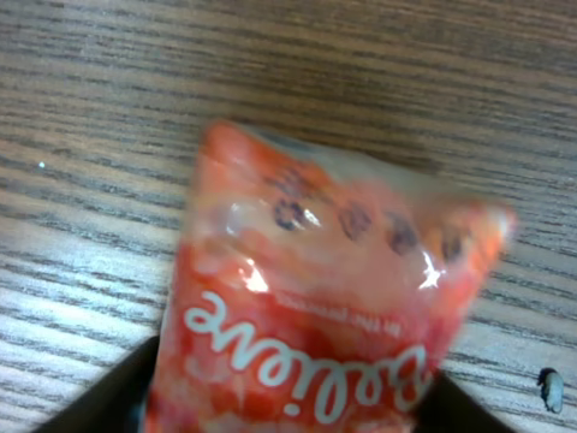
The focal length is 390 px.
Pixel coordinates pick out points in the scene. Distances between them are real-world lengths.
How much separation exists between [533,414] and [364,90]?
3.85 inches

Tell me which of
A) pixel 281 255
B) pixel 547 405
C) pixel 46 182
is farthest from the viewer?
pixel 547 405

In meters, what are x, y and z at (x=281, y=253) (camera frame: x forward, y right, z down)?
(0.066, -0.001, 0.006)

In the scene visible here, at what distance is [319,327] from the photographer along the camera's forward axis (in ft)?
0.218

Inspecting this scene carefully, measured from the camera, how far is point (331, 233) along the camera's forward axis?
67mm

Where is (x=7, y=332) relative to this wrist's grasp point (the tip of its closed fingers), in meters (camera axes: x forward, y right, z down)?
(0.001, -0.067, -0.004)

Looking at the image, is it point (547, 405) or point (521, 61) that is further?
point (547, 405)

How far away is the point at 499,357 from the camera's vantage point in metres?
0.102

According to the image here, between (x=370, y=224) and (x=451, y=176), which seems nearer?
(x=370, y=224)

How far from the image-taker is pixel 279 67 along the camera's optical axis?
0.082 metres

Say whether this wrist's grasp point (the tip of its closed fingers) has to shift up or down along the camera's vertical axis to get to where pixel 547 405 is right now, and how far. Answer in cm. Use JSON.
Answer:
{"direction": "down", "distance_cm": 1.7}

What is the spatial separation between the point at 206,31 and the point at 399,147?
4.8 cm

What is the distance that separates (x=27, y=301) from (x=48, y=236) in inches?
0.74

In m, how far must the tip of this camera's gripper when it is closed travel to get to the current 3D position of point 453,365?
0.048

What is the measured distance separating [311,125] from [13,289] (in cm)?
8.2

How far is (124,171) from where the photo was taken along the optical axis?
0.086 m

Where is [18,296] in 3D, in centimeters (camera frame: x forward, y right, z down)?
(9.3, -6.7, 2.0)

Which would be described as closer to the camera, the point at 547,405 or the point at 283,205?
the point at 283,205

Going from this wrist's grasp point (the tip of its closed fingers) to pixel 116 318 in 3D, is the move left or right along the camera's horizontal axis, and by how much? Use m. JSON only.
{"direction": "left", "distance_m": 0.039}

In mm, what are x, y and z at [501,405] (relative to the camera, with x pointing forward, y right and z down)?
(106, 57, 51)

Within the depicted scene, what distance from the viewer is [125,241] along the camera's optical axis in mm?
91

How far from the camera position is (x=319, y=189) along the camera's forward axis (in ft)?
0.221

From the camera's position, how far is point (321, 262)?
6.7cm

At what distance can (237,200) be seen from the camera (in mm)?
67

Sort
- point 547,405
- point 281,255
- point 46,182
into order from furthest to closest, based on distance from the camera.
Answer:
point 547,405
point 46,182
point 281,255

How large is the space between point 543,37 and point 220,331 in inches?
3.44
